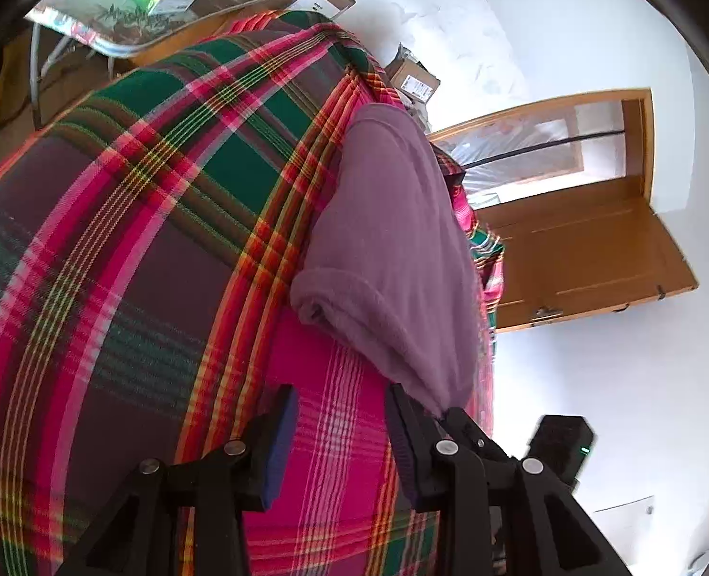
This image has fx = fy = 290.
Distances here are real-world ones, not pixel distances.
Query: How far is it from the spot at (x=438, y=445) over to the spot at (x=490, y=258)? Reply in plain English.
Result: 0.67 meters
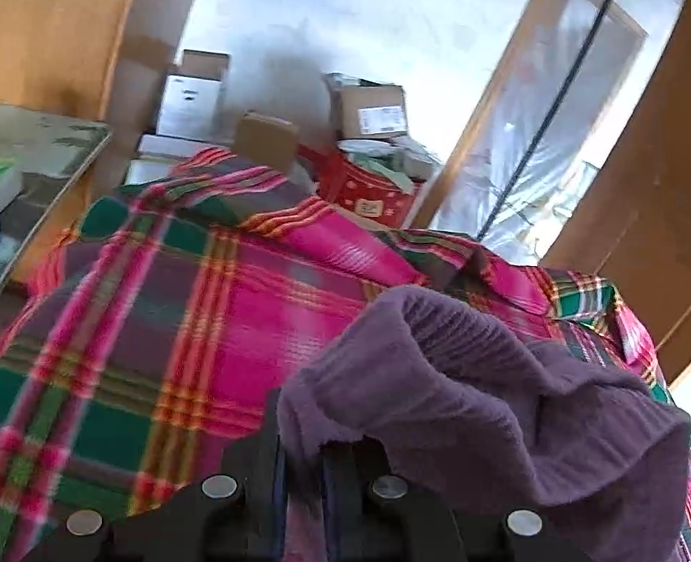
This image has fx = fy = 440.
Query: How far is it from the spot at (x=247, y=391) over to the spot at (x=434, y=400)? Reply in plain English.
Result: 0.19 meters
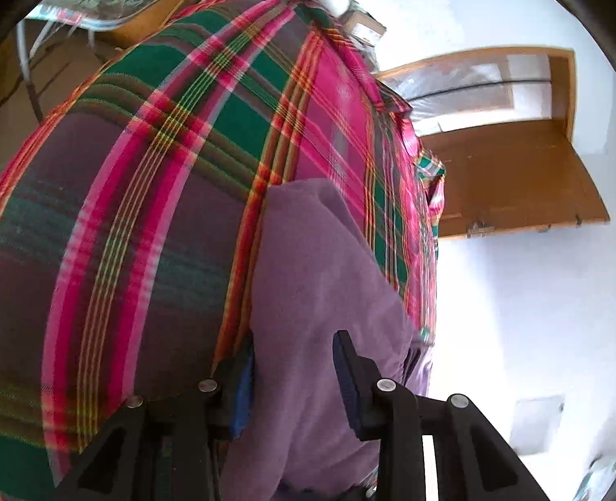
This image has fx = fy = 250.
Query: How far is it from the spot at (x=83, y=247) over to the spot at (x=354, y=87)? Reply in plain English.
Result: 0.40 meters
